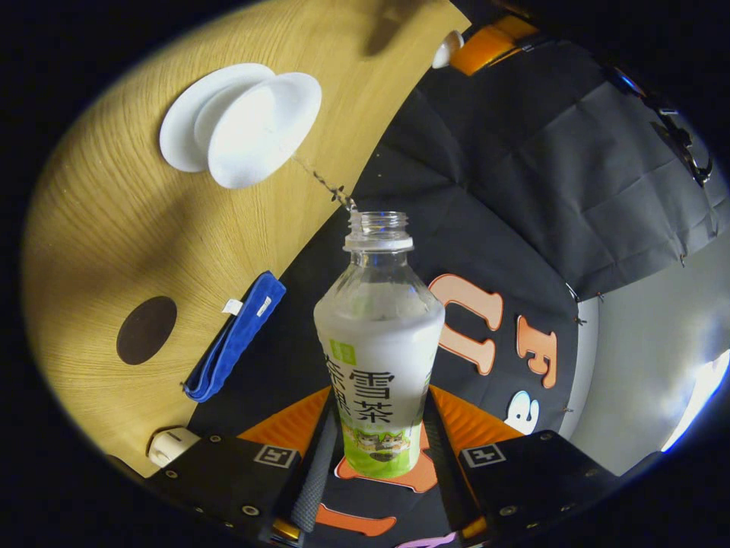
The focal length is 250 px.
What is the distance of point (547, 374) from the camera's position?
0.690m

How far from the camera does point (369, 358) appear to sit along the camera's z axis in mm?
77

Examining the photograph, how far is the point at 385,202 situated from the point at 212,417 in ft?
2.695

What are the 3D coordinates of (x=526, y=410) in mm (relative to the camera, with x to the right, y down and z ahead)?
(559, 541, 584)

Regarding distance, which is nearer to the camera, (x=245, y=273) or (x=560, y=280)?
(x=245, y=273)

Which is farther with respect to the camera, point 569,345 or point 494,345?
point 569,345

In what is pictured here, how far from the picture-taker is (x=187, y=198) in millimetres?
178

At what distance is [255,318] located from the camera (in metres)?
0.498

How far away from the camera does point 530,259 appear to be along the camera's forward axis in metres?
0.860

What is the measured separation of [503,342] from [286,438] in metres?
0.770

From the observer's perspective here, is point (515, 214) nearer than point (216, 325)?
No

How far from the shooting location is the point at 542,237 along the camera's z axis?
81.9cm

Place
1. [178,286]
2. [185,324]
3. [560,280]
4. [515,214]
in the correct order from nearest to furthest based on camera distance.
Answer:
[178,286]
[185,324]
[515,214]
[560,280]

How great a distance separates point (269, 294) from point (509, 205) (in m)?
0.875

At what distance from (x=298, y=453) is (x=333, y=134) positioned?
0.476 m

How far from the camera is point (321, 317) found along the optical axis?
8.6cm

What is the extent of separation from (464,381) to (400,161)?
813mm

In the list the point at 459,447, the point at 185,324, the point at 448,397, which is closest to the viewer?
the point at 459,447

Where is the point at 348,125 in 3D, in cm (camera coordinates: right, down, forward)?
(-3.7, -33.1, 39.6)

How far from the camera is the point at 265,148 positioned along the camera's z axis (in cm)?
15.3

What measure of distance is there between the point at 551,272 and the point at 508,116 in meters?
0.814

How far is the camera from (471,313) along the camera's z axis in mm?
661

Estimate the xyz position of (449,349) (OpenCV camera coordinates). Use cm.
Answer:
(21.8, 22.2, 57.7)
